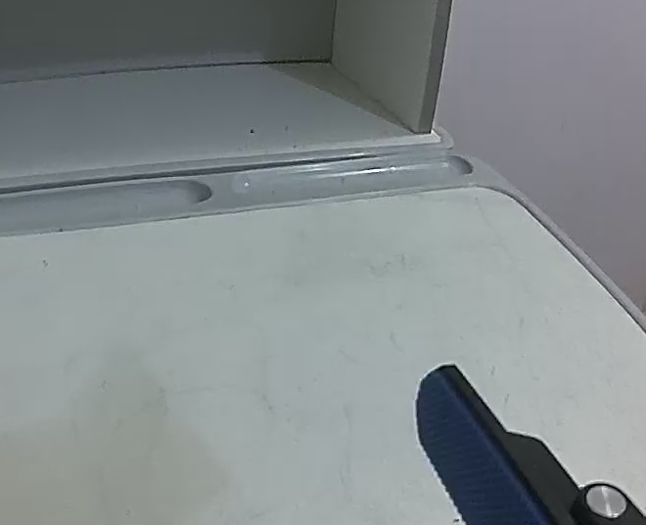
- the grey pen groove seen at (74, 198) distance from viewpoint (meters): 0.249
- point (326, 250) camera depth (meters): 0.238
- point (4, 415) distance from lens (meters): 0.148
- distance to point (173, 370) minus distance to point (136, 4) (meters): -0.241
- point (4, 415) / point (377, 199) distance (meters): 0.185
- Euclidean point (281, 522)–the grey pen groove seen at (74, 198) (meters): 0.176
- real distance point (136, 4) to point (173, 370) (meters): 0.347
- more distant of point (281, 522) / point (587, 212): point (587, 212)
